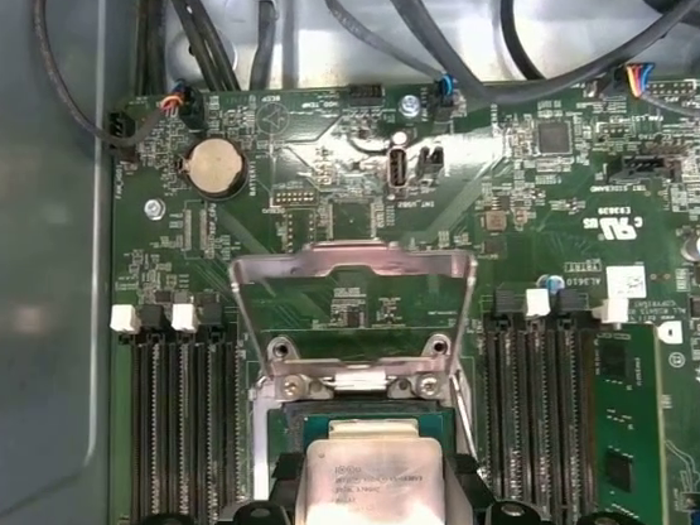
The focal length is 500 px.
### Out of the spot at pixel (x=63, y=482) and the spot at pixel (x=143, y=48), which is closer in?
spot at pixel (x=63, y=482)

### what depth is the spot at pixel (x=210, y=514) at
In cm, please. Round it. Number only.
17

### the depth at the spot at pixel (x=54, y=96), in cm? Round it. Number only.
16

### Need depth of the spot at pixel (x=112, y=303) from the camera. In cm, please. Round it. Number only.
18

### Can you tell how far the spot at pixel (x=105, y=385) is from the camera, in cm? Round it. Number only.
17

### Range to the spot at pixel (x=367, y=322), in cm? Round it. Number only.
18

